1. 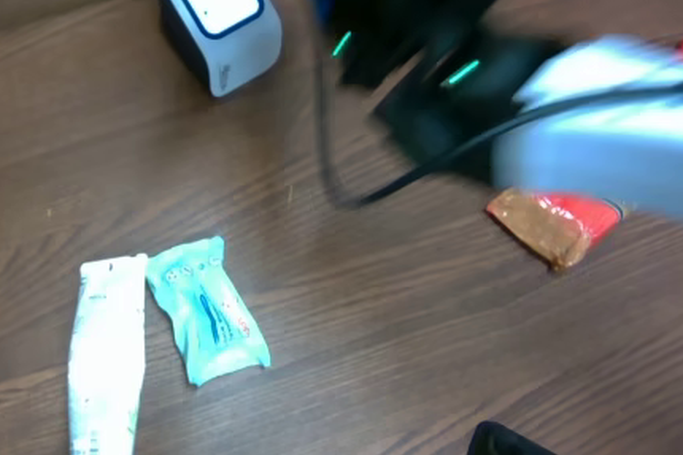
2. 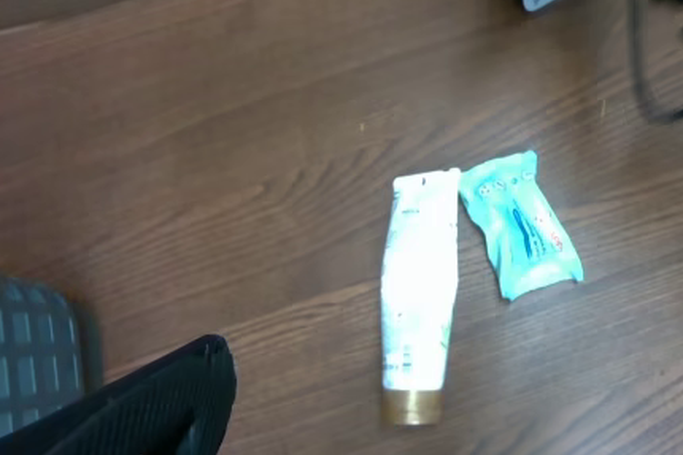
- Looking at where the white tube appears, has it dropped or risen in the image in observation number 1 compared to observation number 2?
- Dropped.
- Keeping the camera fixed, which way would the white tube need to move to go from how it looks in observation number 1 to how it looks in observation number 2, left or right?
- Right.
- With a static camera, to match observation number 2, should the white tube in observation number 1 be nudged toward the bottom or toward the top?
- Toward the top.
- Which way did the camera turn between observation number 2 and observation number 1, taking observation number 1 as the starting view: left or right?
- Left.
